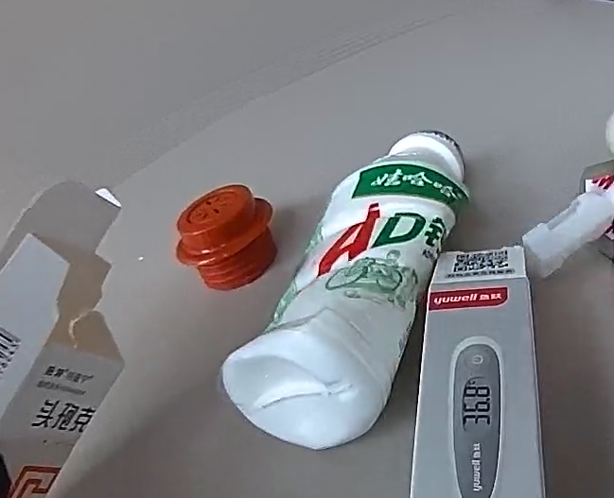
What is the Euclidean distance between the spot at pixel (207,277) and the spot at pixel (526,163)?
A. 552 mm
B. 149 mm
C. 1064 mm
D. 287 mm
B
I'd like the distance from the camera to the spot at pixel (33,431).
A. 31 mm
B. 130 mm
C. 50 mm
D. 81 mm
B
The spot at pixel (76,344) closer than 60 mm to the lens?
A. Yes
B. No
B
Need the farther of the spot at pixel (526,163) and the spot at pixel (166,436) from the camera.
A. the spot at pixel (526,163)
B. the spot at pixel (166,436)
A
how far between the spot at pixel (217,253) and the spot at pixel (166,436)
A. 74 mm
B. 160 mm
A
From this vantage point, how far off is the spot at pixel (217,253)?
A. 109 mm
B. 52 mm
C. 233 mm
C
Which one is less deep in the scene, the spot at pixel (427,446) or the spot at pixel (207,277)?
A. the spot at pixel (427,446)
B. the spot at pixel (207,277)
A
